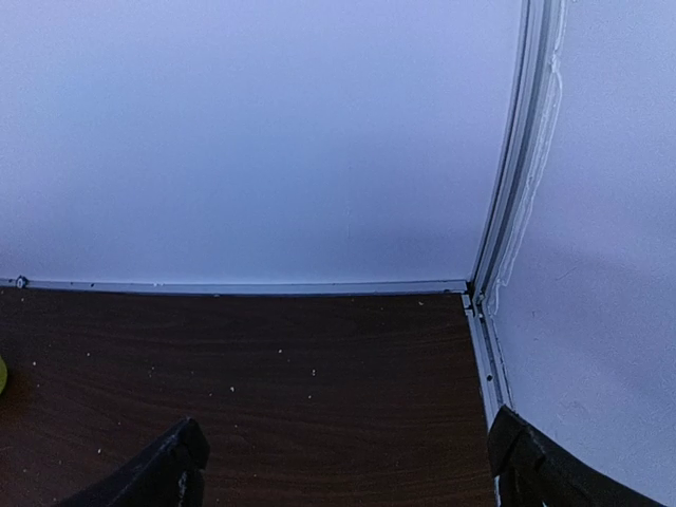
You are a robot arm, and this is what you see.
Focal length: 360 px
Of the spot at pixel x=447, y=486 and the spot at pixel x=177, y=176, the camera is farther from the spot at pixel x=177, y=176.
Comparing how far the spot at pixel x=440, y=79 and the spot at pixel x=605, y=438 are from the camera, the farther is the spot at pixel x=440, y=79.
Taking depth into account, the spot at pixel x=447, y=486 and the spot at pixel x=605, y=438 are 18.9 cm apart.
The spot at pixel x=626, y=266 is at a depth of 22.2 cm.
The estimated distance from the spot at pixel x=177, y=176 to the spot at pixel x=440, y=79 is 35.9 cm.
